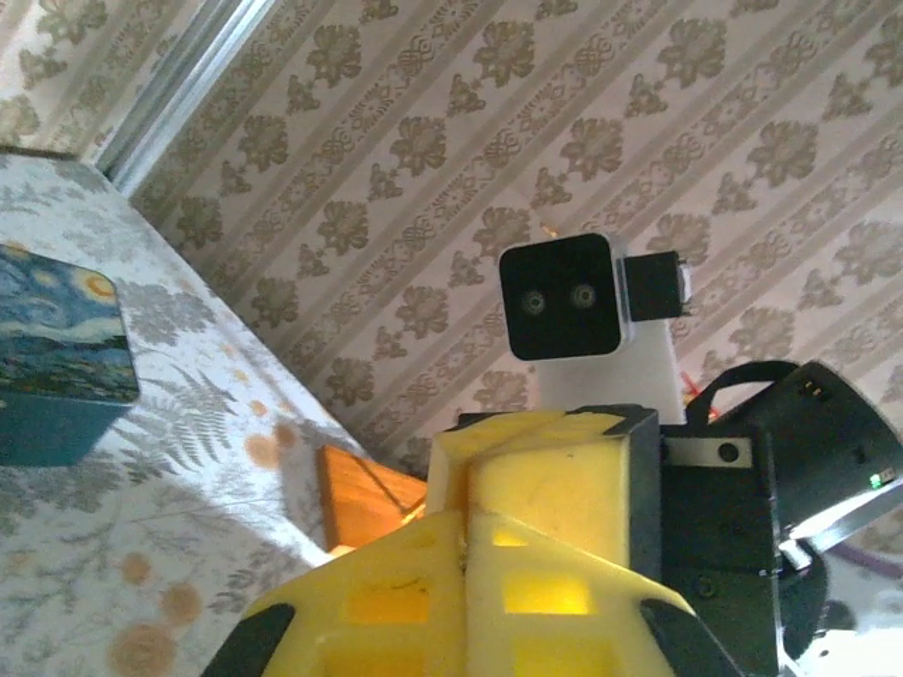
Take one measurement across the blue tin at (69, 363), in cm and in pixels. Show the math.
Physical span ≈ 14.4 cm
Opposite edges: (69, 264), (69, 464)
Span in the image = 464 - 264 = 200 px
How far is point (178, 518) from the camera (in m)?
0.415
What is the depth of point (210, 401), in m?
0.528
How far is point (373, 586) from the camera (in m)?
0.072
